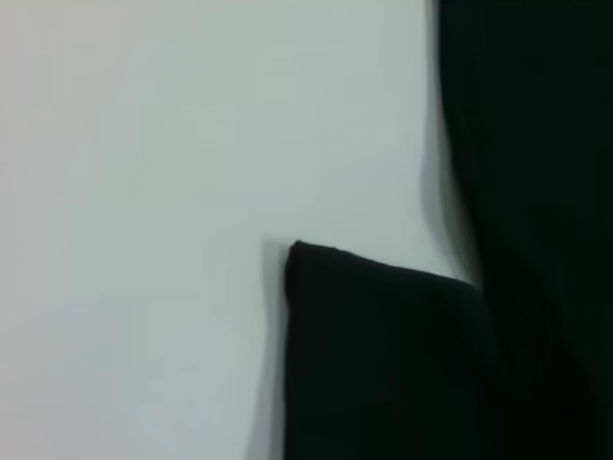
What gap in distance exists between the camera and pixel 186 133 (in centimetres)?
27.1

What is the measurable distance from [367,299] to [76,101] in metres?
0.099

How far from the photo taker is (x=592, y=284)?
33.5cm

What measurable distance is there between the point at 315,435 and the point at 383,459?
0.021 metres

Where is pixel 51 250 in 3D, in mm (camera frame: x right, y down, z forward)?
(-61, 5, 225)

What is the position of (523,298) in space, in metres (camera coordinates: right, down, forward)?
(0.072, 0.023, 0.315)

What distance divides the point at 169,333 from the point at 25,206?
0.046m

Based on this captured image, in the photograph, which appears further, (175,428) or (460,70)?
(460,70)

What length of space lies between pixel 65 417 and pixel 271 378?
0.058 metres

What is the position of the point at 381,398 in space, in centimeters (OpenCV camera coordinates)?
(2.1, 4.7, 25.8)

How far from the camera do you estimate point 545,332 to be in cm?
31.0

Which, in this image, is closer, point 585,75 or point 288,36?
point 288,36

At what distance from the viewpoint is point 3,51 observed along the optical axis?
250mm

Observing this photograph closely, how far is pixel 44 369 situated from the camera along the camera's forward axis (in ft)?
0.681

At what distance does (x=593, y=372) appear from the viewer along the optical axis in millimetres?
306

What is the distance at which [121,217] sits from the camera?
9.54 inches

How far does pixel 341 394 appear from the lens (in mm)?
251

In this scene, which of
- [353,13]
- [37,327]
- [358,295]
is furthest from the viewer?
[353,13]

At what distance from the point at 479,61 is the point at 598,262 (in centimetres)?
9.3

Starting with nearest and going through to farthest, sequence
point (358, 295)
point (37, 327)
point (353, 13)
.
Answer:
point (37, 327), point (358, 295), point (353, 13)

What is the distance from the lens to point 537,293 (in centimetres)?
31.7

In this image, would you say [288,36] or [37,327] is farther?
[288,36]

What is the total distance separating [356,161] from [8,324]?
136 mm
